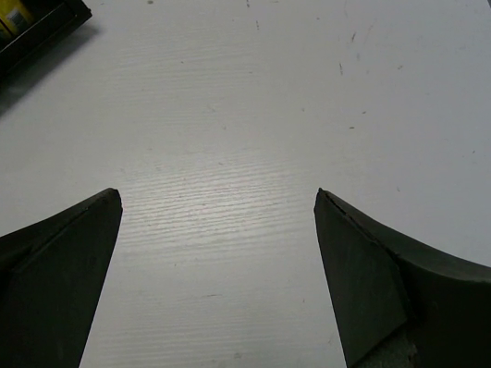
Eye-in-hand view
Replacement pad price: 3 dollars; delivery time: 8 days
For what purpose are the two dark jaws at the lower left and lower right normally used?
Gripping and picking up objects

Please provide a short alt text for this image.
Two dark gripper fingers extend over a pale, marked surface, with part of a black container holding something yellow in the upper left corner.

In this wrist-cam shot, is the tray at (42, 24) on the left or the right side of the fingers?
Left

Along the tool's pointing axis, how far past the tip is the tray at (42, 24)?
~10 inches

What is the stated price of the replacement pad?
3 dollars

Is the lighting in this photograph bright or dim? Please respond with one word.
Dim

